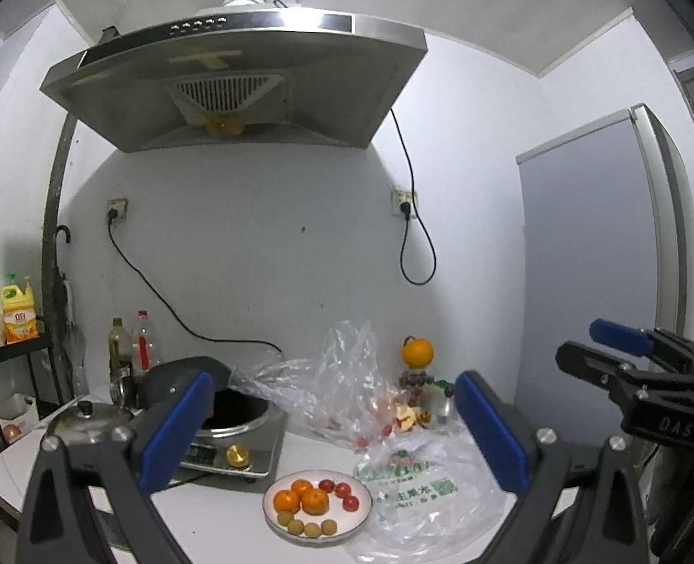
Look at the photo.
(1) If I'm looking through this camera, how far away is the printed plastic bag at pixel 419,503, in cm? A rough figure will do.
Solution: Roughly 39 cm from the viewpoint.
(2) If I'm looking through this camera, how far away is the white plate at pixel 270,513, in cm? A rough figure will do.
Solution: Roughly 34 cm from the viewpoint.
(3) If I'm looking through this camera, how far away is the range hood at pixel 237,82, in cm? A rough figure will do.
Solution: Roughly 58 cm from the viewpoint.
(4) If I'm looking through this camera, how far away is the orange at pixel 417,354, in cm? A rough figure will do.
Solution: Roughly 82 cm from the viewpoint.
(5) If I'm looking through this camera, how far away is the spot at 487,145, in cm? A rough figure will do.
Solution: Roughly 103 cm from the viewpoint.
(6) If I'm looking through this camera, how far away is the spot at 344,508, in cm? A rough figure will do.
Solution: Roughly 38 cm from the viewpoint.
